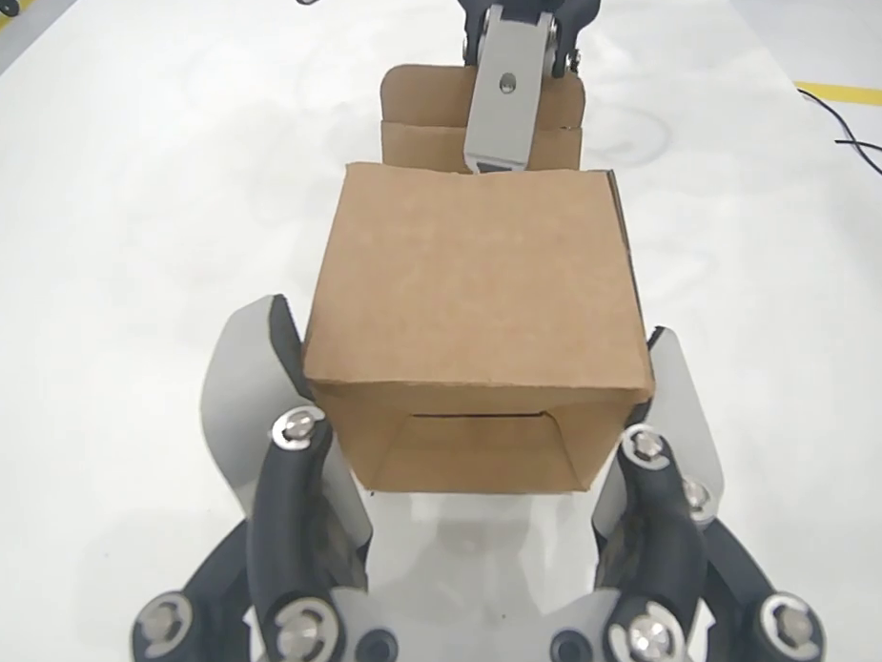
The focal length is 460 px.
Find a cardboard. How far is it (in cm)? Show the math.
Pixel: (476, 349)
Endpoints: (309, 326), (644, 330)
Size in the image = √((644 − 309)² + (330 − 326)²) = 335 px
Physical size ≈ 7.8 cm
Depth = focal length × physical size ÷ size in the image = 460 × 7.8 ÷ 335 = 10.7 cm
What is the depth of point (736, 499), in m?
0.171
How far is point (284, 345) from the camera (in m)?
0.101
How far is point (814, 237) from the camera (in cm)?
25.4
